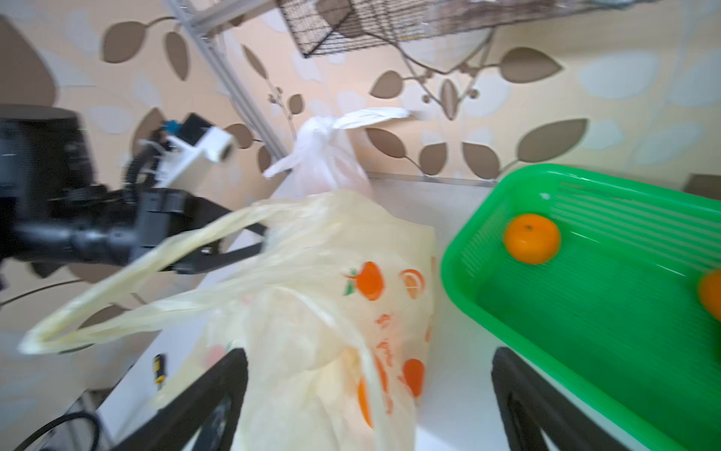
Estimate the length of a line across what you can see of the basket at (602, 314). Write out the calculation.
Actual size ≈ 27.9 cm
Edge pixels: (581, 170), (581, 398)
Size in pixels = 398 - 170 = 228 px
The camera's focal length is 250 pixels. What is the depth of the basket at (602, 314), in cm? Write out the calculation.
Depth = focal length · actual size / size in pixels = 250 · 27.9 / 228 = 30.6 cm
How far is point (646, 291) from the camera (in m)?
0.331
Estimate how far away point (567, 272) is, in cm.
37.9
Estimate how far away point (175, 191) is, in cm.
22.4
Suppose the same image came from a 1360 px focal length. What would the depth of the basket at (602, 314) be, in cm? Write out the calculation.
Depth = focal length · actual size / size in pixels = 1360 · 27.9 / 228 = 166.4 cm
